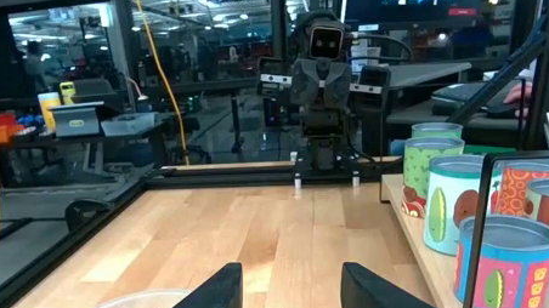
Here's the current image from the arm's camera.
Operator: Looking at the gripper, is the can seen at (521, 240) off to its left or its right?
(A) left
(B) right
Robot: (B) right
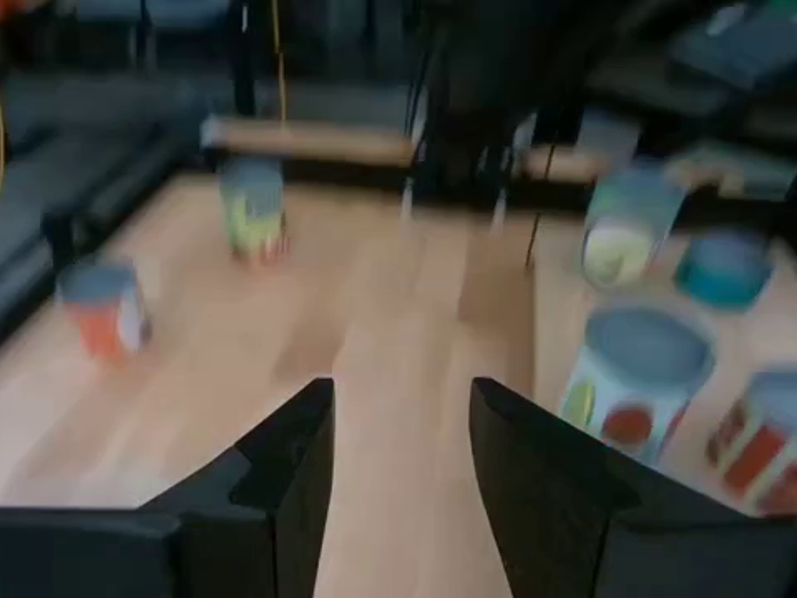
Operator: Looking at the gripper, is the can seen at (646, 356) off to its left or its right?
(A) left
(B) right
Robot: (B) right
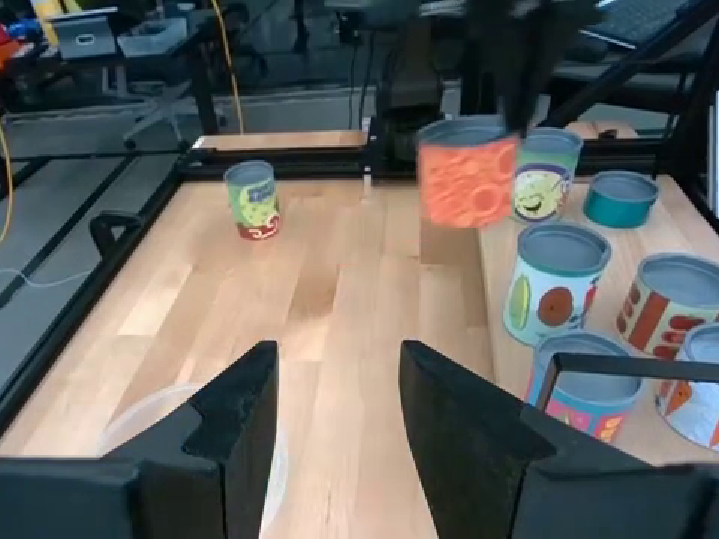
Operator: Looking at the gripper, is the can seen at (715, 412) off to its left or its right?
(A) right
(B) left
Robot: (A) right
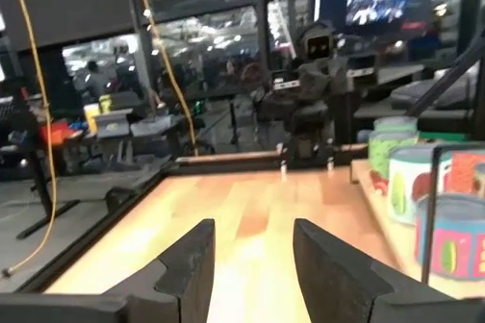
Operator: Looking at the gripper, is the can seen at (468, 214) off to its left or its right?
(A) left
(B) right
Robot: (B) right
